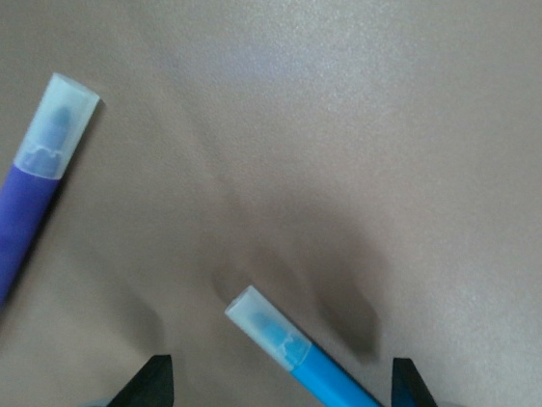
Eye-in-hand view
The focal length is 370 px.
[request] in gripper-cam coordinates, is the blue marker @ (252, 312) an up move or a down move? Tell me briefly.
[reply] Up, in its own frame.
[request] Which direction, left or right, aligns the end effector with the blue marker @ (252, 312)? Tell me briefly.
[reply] The blue marker @ (252, 312)? left.
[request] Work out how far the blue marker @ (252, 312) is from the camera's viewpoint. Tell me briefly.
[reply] 15.0 cm, roughly.
